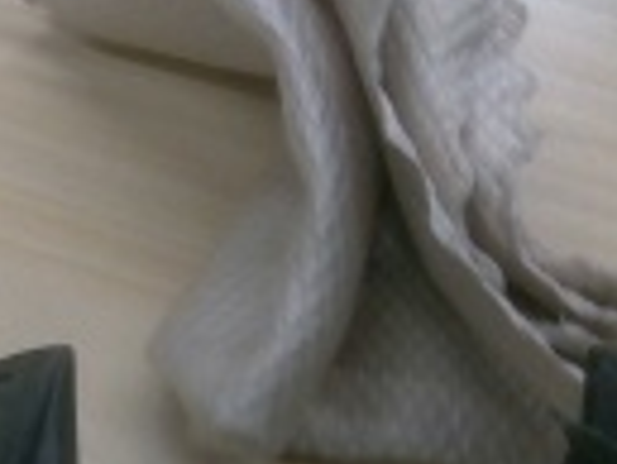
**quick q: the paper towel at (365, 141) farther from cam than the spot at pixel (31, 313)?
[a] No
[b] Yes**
[a]

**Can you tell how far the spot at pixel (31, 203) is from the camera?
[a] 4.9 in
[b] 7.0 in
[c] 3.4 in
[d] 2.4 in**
[b]

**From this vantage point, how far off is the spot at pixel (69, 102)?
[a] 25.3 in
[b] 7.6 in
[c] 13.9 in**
[b]

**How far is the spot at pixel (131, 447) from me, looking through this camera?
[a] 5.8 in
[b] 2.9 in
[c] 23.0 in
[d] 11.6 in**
[a]

